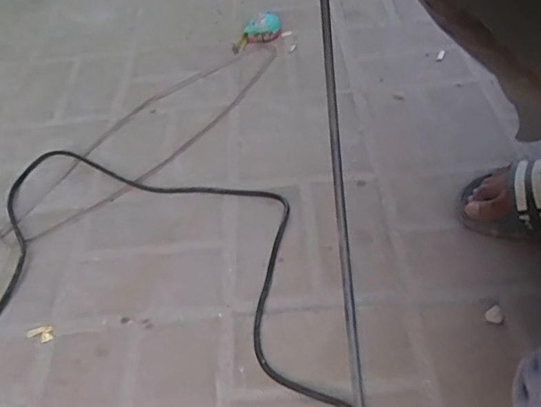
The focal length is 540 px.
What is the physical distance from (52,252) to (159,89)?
370 millimetres

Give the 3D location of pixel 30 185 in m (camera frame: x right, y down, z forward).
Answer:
(-0.368, -0.028, 0.840)

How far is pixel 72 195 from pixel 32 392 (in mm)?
312

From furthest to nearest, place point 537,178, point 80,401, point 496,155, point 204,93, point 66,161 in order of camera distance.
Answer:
point 204,93 > point 66,161 > point 496,155 > point 537,178 > point 80,401

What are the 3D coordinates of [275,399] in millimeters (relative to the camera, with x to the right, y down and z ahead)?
(5, 201, 556)

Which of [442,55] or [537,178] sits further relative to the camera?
[442,55]

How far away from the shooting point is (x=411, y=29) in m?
1.00

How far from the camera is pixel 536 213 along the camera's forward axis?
63.6cm

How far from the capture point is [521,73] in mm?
491

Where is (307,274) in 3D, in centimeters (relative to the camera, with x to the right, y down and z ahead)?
(4.5, 8.6, 65.7)

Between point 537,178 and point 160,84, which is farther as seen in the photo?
point 160,84

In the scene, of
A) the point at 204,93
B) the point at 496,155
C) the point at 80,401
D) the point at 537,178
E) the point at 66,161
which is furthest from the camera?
the point at 204,93

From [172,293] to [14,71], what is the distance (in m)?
0.65

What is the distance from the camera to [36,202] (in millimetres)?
820

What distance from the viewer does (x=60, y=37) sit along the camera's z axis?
114.1cm

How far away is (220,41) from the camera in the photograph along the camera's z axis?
1052 millimetres

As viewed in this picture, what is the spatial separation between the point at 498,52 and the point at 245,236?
375 millimetres

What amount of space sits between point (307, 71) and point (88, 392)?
62.6 centimetres

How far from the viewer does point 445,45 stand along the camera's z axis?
95.8 cm

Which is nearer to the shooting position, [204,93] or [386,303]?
[386,303]

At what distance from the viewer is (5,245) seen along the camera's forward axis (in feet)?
2.48

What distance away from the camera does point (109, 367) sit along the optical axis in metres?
0.60

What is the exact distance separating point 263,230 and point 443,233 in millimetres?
229
